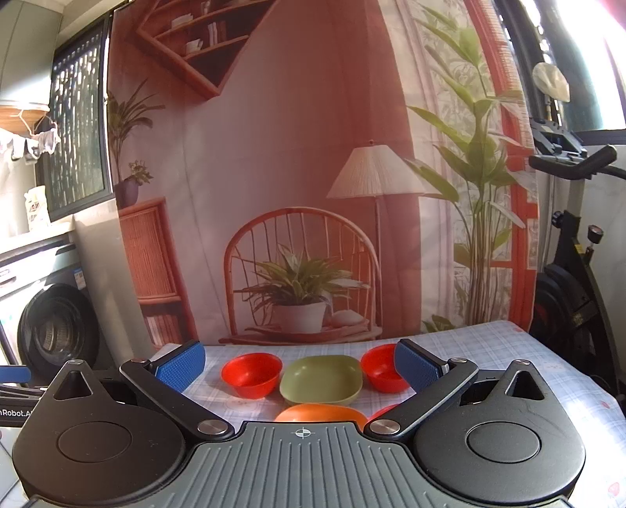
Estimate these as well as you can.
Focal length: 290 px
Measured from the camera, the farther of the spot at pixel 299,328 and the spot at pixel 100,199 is the spot at pixel 100,199.
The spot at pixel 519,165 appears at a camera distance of 23.3 inches.
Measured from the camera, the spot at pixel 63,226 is 45.6 inches away.
